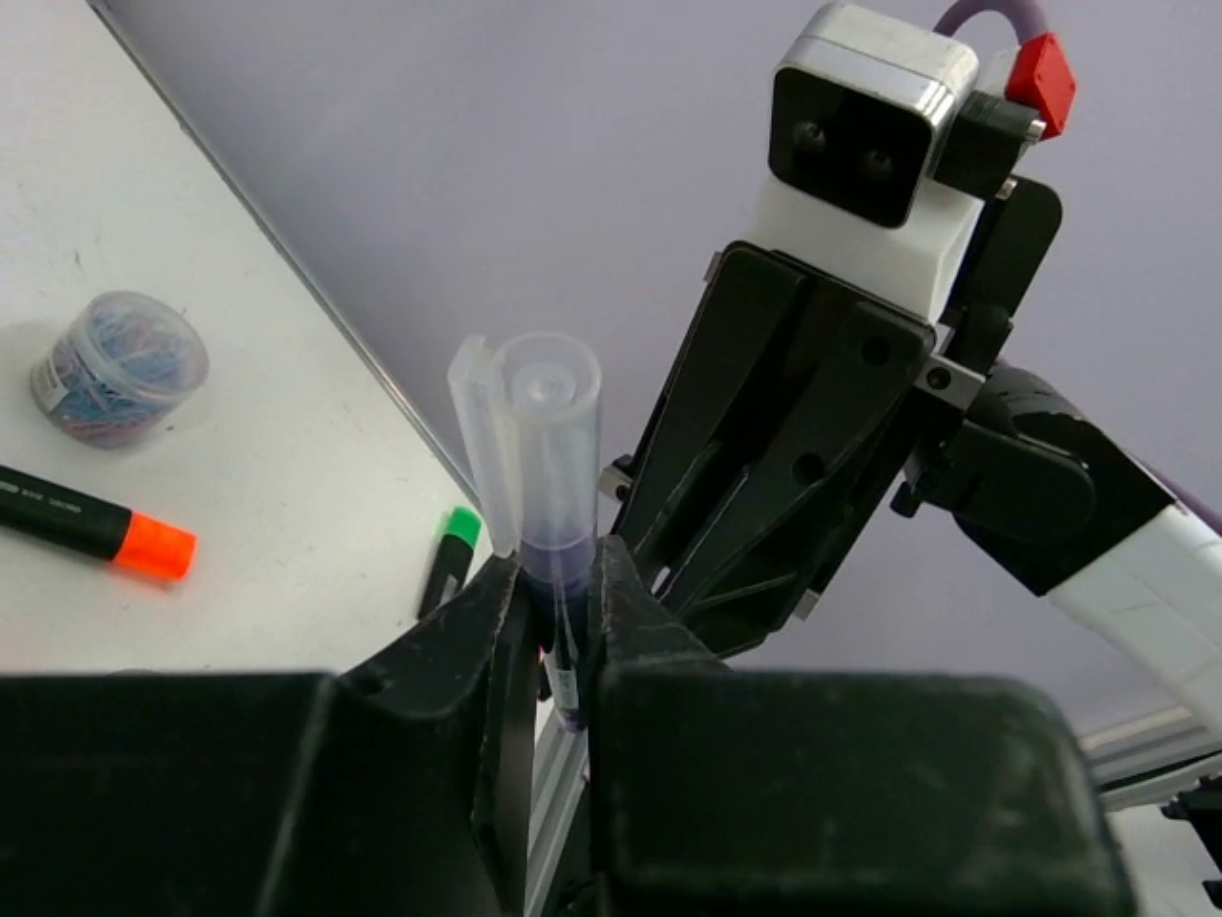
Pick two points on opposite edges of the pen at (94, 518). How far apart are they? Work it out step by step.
Real size ~ 2.4 cm
Endpoints: (83, 552), (101, 500)
Size in the image = sqrt((101 - 83)**2 + (552 - 500)**2) = 55 px
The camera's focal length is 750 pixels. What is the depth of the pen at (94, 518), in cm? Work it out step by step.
Distance from the camera = focal length * real size / size in the image = 750 * 2.4 / 55 = 32.7 cm
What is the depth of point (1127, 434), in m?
0.531
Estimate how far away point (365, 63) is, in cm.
57.1
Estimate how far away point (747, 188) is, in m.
0.547
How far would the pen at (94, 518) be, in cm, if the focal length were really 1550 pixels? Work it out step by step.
Distance from the camera = focal length * real size / size in the image = 1550 * 2.4 / 55 = 67.6 cm
